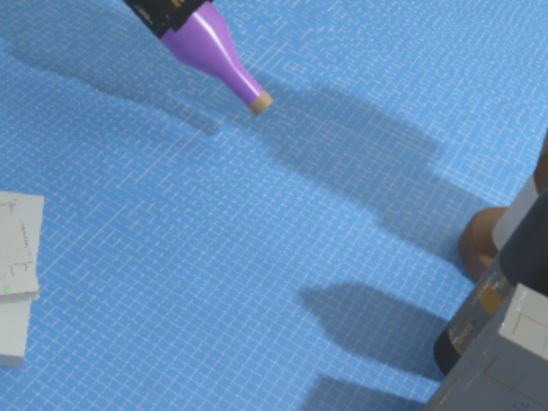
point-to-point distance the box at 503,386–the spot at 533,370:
35 mm
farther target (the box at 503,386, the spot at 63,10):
the spot at 63,10
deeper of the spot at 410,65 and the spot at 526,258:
the spot at 410,65
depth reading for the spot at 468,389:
816 mm
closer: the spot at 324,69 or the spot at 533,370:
the spot at 533,370
